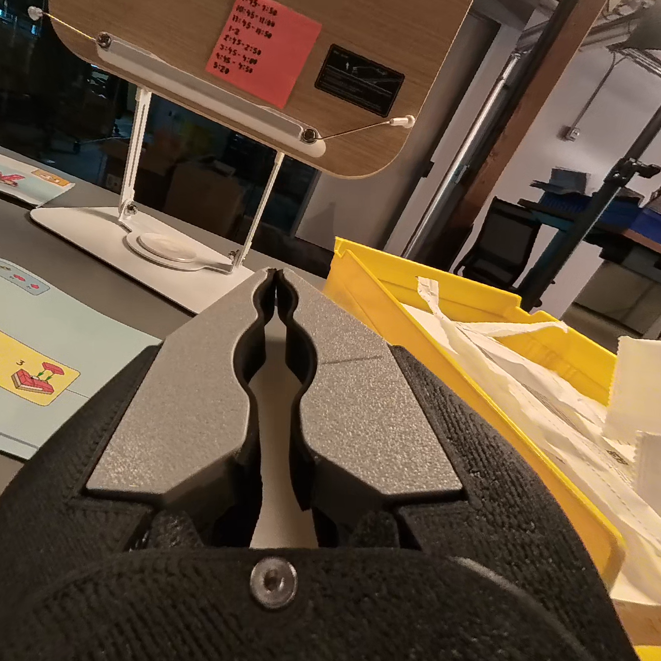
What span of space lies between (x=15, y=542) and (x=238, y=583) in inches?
1.36

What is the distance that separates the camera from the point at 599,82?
440.3 centimetres

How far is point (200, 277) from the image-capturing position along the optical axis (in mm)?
386

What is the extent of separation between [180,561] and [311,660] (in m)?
0.02

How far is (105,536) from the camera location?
0.06 meters

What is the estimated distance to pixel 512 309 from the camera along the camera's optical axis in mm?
430

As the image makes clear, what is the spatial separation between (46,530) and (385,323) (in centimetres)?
20.9

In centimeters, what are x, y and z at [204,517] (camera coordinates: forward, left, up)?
(7.0, 2.3, -3.3)

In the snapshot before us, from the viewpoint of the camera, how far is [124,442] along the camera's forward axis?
69 mm

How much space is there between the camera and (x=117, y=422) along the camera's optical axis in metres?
0.07

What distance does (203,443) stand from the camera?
0.07 meters

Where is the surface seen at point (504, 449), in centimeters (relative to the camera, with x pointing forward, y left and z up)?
(7.8, -3.0, -2.1)

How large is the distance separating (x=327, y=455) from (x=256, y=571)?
0.02 metres

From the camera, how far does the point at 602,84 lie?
4.43m

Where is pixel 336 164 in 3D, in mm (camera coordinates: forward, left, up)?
(348, -3, 149)

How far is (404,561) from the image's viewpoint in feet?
0.18
